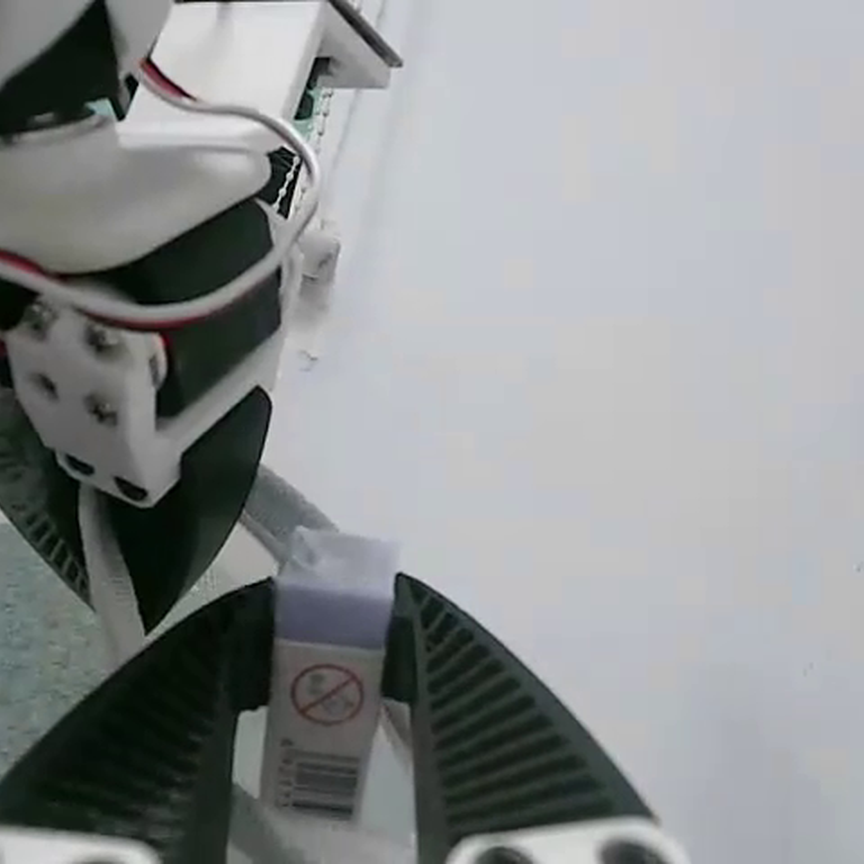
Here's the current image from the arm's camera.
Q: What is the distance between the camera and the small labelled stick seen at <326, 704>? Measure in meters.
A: 0.122 meters
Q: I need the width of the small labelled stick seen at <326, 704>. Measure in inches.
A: 0.6 inches
